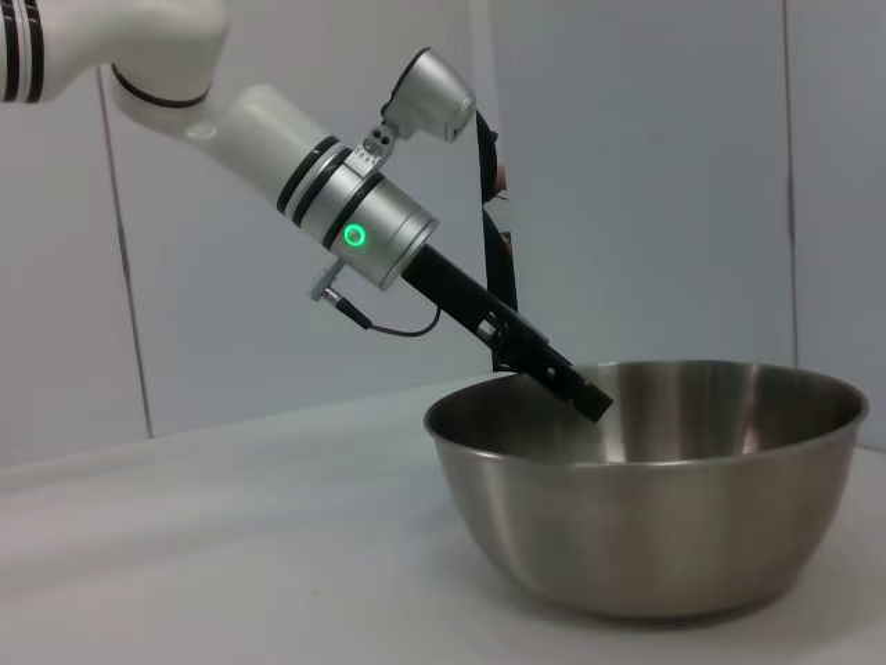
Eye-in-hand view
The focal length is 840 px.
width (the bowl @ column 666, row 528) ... 17.9 cm.
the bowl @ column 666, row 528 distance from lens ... 35.0 cm.
